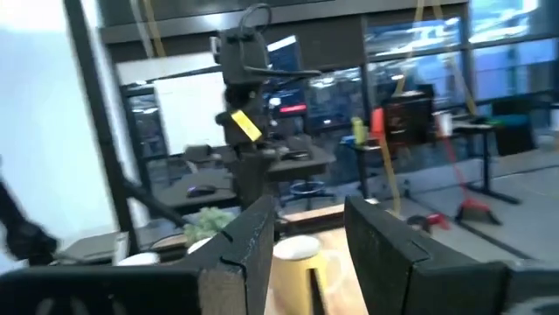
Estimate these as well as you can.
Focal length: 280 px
Input: Guess how far the point at 143,195 is from the lens. Report lengths in m.
Output: 0.77
Input: the depth at the point at 312,203 (m)?
Output: 3.39
Input: Which one's nearer, the point at 462,231 or the point at 369,107?
Output: point at 462,231
Input: Report the depth value at the point at 175,171. Report lengths in m.
Output: 3.40
Input: Depth reading at the point at 111,120 (m)?
Output: 0.73
Input: How far does the point at 23,61 lie from the point of view of this shot (m)?
Output: 2.59
